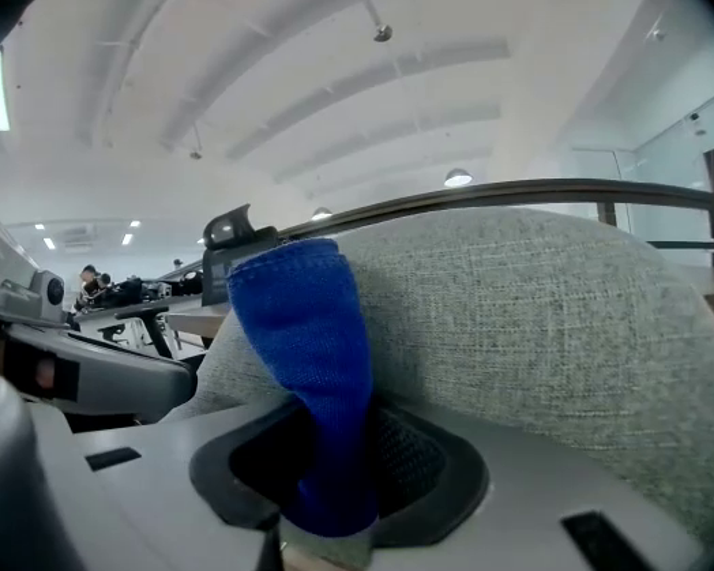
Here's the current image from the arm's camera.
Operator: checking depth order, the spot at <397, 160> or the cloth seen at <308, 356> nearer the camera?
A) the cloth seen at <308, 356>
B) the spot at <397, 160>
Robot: A
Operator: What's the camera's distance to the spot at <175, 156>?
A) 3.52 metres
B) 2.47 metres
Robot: B
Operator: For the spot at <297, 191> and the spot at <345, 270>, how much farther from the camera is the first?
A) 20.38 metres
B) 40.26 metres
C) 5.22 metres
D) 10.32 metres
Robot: C
